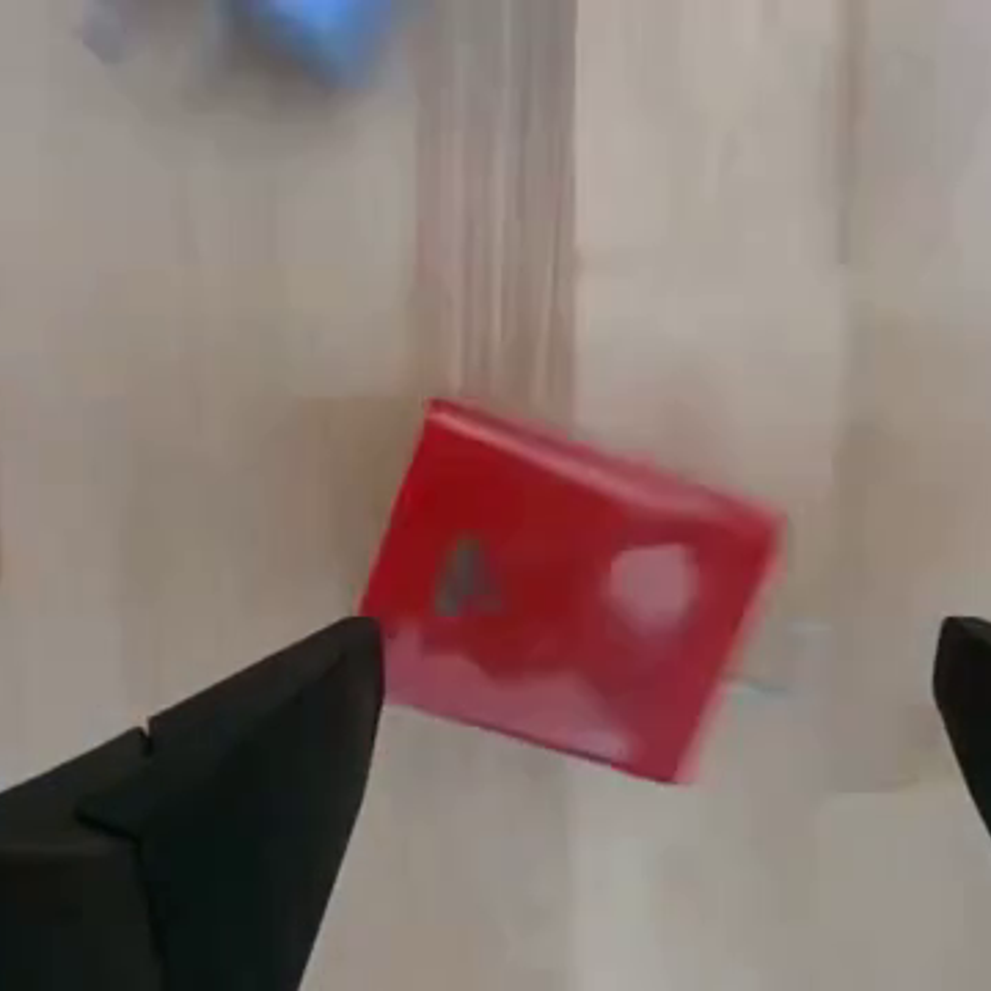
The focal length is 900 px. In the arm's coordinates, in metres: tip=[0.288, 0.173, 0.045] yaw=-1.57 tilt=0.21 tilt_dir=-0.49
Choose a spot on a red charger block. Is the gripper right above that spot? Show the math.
Red charger block: at (571, 568)
Going straight down, the gripper lands at: (629, 599)
Offset right in the image ≈ -0.009 m
Offset up in the image ≈ 0.005 m
Image right, in the arm's axes = (cos(yaw), sin(yaw)) = (cos(-1.57), sin(-1.57)) = (0.001, -1.000)
Image up, in the arm's axes = (-sin(yaw), cos(yaw)) = (1.000, 0.001)
Move = offset right × image right + offset up × image up = -0.009 × (0.001, -1.000) + 0.005 × (1.000, 0.001) = (0.005, 0.009) m
Target = tip + move = (0.288, 0.173) + (0.005, 0.009) = (0.293, 0.182) m
Length of the move = √(0.005² + 0.009²) = 0.010 m
Lined up (within 0.02 m)? 0.010 < 0.02, so yes
